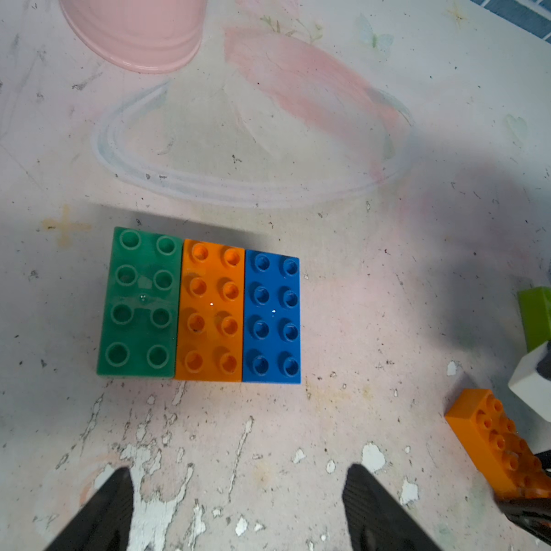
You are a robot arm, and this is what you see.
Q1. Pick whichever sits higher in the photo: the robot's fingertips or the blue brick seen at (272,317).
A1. the blue brick seen at (272,317)

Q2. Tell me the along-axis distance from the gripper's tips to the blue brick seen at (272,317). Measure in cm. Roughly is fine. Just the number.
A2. 7

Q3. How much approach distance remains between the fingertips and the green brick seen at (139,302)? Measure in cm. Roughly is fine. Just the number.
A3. 6

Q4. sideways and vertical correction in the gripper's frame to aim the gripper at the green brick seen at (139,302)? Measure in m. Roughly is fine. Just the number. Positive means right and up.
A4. [-0.05, 0.02]

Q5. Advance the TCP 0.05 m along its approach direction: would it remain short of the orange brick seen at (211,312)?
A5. yes

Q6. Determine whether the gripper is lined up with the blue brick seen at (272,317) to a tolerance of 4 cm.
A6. yes

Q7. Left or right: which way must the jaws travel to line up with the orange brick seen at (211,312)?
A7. left

